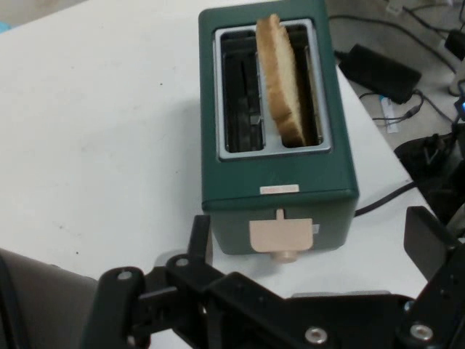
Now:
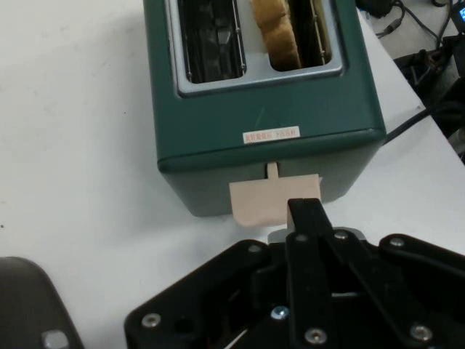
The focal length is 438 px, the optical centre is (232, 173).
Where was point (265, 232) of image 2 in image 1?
[278, 270]
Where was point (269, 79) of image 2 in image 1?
[280, 153]
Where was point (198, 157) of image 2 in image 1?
[229, 201]
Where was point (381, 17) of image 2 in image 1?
[402, 103]
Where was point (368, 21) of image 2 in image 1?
[389, 106]
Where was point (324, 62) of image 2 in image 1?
[319, 143]
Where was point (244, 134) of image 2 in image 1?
[261, 187]
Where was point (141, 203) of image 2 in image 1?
[183, 242]
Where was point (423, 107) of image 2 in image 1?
[411, 180]
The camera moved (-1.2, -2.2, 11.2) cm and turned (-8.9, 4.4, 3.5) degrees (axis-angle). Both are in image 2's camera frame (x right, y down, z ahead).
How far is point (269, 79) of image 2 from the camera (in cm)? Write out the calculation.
Same point in image 1: (280, 153)
Lens distortion: small
With the camera's turn undone = (280, 153) rotated by (8.9, -4.4, -3.5) degrees = (243, 82)
Disparity in x = 243 - 269 = -26 px
Pixels from centre = 243 - 232 = 11 px
Depth = (focal length * move right - pixels from centre * move ahead) / disparity = (438 * (-1.2) - 11 * 11.2) / (-26) = (-525.6 - 123.2) / (-26) = -648.8 / (-26) = 25.0 cm
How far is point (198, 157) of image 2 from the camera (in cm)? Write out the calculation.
Same point in image 1: (229, 201)
Lens distortion: small
With the camera's turn undone = (229, 201) rotated by (8.9, -4.4, -3.5) degrees = (195, 134)
Disparity in y = 134 - 157 = -23 px
Pixels from centre = 134 - 173 = -39 px
Depth = (focal length * move down - pixels from centre * move ahead) / disparity = (438 * (-2.2) - (-39) * 11.2) / (-23) = (-963.6 - (-436.8)) / (-23) = -526.8 / (-23) = 22.9 cm
